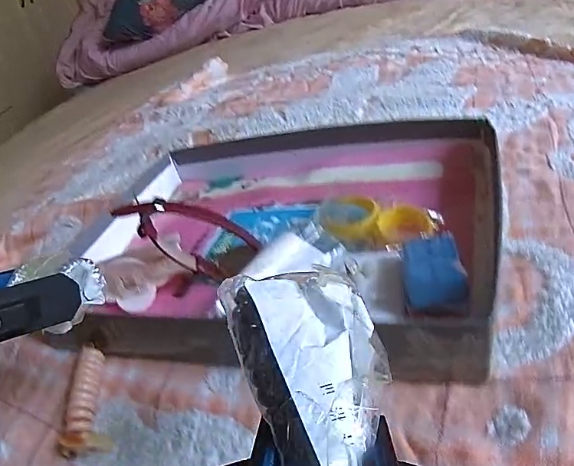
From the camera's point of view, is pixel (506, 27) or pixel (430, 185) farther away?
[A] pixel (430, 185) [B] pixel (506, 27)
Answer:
[B]
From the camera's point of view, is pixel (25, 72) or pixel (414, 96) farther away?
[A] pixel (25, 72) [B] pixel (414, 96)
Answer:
[A]
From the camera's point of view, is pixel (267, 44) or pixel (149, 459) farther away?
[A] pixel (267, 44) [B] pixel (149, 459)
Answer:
[A]
